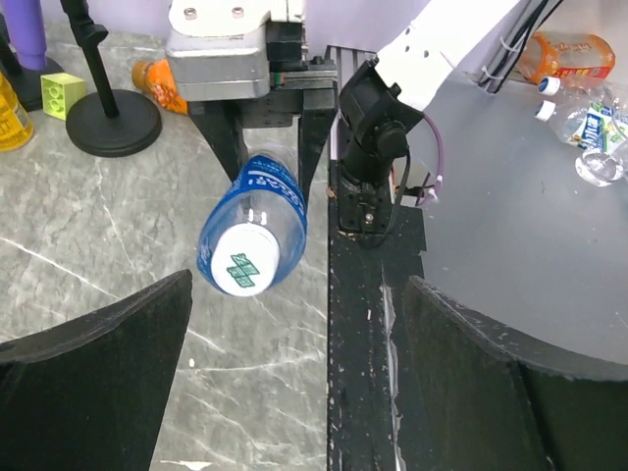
To approach the cap @ (245, 259) from the side away from the purple microphone, do I come in from the right or left, in the camera view?
(a) left
(b) right
b
If the arm picks up objects in order from the right of the image to the left, which does it grab first, the cap @ (245, 259) or the purple microphone?
(a) the purple microphone
(b) the cap
b
Suppose a laser rangefinder on the camera measures both. Which reflection returns later, the cap @ (245, 259) or the purple microphone?
(a) the cap
(b) the purple microphone
b
